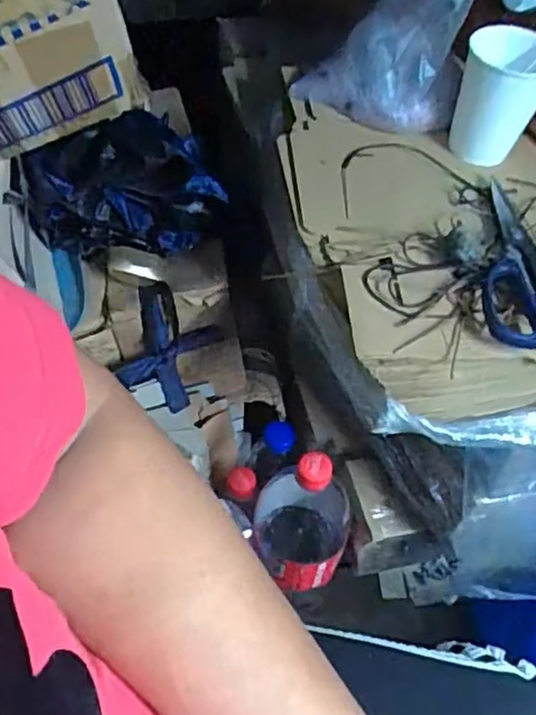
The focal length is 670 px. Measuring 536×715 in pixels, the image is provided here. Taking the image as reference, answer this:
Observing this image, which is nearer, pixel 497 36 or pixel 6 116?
pixel 6 116

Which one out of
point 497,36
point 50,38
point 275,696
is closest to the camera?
point 275,696

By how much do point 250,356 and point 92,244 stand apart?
0.222m

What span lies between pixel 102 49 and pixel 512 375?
0.350 metres

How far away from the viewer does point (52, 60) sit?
42.2cm

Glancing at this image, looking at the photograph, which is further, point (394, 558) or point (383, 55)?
point (394, 558)

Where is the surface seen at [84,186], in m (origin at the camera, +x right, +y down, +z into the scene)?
(-0.157, -0.146, 0.565)

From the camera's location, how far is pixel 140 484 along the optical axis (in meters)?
0.264

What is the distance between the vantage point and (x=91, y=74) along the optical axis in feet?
1.465

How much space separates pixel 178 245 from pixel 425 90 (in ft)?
0.816

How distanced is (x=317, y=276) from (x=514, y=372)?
15.2 cm

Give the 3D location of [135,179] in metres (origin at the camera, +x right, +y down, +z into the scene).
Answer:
(-0.113, -0.150, 0.563)

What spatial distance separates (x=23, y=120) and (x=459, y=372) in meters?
0.343

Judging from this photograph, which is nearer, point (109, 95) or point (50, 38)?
point (50, 38)

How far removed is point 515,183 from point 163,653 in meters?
0.466

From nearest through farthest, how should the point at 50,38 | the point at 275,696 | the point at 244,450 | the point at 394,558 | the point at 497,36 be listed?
the point at 275,696, the point at 50,38, the point at 497,36, the point at 394,558, the point at 244,450

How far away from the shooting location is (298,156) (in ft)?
1.869

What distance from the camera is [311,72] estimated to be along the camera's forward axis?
61.2cm

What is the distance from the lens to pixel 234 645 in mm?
258

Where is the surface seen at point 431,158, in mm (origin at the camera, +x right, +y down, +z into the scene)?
(134, -164, 557)

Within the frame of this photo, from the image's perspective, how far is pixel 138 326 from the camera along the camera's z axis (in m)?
0.571

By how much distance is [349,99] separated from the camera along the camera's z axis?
1.912ft

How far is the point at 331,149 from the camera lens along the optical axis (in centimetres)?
56.7
